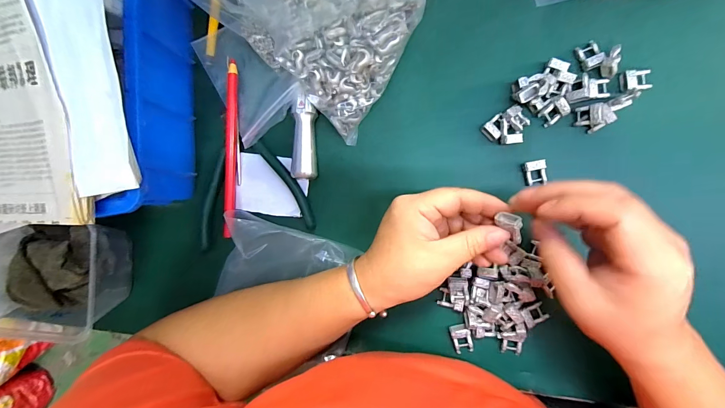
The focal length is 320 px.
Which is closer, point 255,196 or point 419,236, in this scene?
point 419,236

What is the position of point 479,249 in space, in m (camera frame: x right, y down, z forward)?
(0.083, 0.032, 0.230)

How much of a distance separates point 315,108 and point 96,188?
0.178m

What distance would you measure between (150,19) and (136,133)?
0.098 metres

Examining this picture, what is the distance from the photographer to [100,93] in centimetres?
21.5

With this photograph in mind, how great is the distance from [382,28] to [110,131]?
0.671ft

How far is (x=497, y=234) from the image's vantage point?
231 mm

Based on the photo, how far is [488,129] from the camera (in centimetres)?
28.4

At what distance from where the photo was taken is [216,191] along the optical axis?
0.324 m

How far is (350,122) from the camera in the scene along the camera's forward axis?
0.968 ft

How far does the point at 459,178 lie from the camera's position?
30.6 centimetres

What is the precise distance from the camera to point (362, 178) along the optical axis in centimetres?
31.2

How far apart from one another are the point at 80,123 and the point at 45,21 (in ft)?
0.217

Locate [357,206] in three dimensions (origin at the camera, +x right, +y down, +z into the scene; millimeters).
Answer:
(-5, 2, 313)

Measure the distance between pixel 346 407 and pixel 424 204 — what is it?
137mm

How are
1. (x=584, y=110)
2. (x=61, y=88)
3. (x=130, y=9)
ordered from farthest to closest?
(x=584, y=110) > (x=130, y=9) > (x=61, y=88)

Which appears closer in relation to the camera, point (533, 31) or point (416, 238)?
point (416, 238)

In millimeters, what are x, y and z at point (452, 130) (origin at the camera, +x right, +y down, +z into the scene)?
(84, -68, 302)

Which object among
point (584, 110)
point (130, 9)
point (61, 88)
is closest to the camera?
point (61, 88)

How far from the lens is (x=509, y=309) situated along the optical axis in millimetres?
271

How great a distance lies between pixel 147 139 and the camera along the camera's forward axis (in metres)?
0.256

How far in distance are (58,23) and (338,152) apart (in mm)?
212

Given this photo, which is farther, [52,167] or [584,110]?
[584,110]
